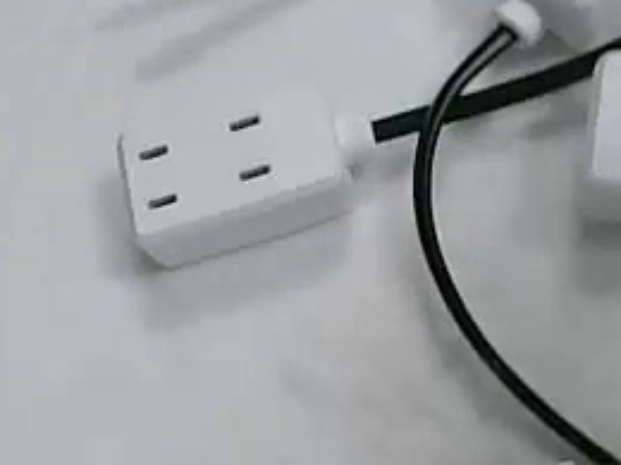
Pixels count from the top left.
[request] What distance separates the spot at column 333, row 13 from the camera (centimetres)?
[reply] 22.8 cm
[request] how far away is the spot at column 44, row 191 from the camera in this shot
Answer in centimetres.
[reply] 23.1 cm
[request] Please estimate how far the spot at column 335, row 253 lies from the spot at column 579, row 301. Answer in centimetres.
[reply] 4.5 cm
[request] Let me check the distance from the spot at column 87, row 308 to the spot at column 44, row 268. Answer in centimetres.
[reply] 1.4 cm
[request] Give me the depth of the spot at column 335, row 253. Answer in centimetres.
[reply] 21.5 cm
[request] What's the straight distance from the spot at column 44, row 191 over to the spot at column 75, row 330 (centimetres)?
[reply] 3.2 cm
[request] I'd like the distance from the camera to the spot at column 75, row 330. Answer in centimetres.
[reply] 22.2 cm
